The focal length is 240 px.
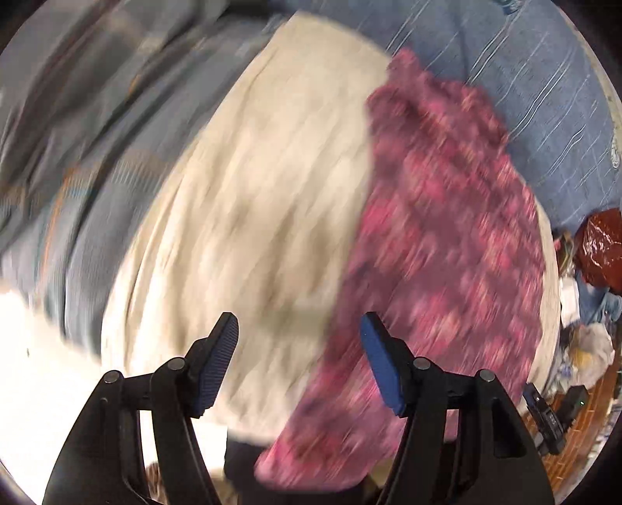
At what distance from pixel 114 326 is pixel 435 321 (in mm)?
247

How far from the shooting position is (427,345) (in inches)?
6.65

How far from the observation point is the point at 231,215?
14.9 cm

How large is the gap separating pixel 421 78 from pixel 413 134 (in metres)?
0.18

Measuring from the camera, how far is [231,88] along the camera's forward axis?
0.17 metres

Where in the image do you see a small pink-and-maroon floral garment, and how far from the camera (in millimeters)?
(439, 248), 190 millimeters

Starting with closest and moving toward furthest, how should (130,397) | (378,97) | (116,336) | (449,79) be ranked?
(130,397)
(116,336)
(378,97)
(449,79)

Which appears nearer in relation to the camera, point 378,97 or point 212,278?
point 212,278

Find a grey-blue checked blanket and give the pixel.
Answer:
(78, 128)

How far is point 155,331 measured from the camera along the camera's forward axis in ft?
0.43

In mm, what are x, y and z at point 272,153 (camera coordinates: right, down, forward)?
(-22, -77, 164)

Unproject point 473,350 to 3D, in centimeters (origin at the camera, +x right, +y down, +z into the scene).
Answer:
(17.7, 9.6, 18.8)

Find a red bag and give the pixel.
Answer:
[599,248]

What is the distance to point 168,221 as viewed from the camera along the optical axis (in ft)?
0.45

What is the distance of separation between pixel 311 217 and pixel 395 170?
0.09 m

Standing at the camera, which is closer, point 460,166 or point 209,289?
point 209,289

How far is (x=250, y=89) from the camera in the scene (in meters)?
0.17

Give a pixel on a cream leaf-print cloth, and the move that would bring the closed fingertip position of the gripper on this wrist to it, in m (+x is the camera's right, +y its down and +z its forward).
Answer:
[264,194], offset (-0.025, -0.078, 0.026)

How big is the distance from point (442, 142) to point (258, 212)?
0.770 ft

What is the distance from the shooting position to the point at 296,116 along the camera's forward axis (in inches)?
6.97

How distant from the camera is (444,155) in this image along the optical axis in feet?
0.72
